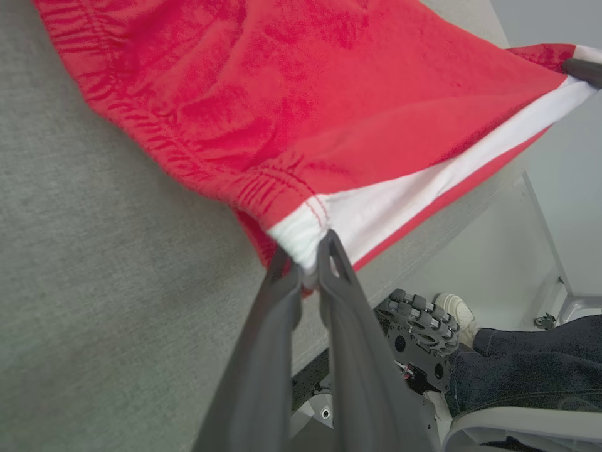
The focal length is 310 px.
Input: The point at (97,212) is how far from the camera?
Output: It's 127 mm away.
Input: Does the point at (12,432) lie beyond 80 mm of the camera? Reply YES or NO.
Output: YES.
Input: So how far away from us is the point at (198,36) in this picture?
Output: Looks like 152 mm.
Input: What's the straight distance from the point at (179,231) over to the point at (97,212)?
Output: 33 mm
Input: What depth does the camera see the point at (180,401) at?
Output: Maybe 140 mm.
